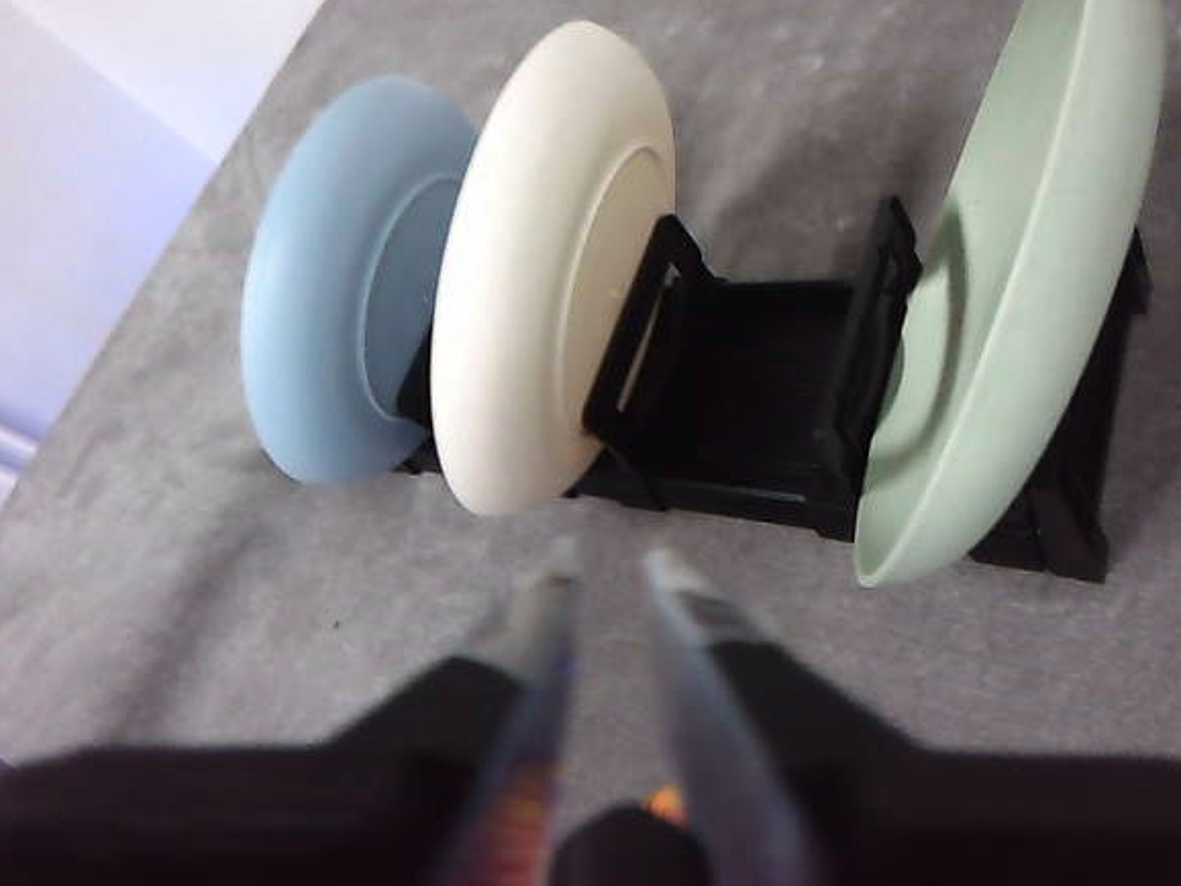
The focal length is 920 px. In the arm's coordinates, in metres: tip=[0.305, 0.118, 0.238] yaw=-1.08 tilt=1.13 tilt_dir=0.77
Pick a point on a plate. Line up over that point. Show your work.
Plate: at (570, 180)
Spot straight below the gripper: (964, 883)
Gap right in the image ≈ -0.046 m
Gap up in the image ≈ 0.175 m
Image right, in the arm's axes = (cos(yaw), sin(yaw)) = (cos(-1.08), sin(-1.08)) = (0.471, -0.882)
Image up, in the arm's axes = (-sin(yaw), cos(yaw)) = (0.882, 0.471)
Move = gap right × image right + gap up × image up = -0.046 × (0.471, -0.882) + 0.175 × (0.882, 0.471) = (0.133, 0.123) m
Target = tip + move = (0.305, 0.118) + (0.133, 0.123) = (0.438, 0.241) m
Distance to move = √(0.133² + 0.123²) = 0.181 m
Lined up already (within 0.02 m)? 0.181 ≥ 0.02, so no
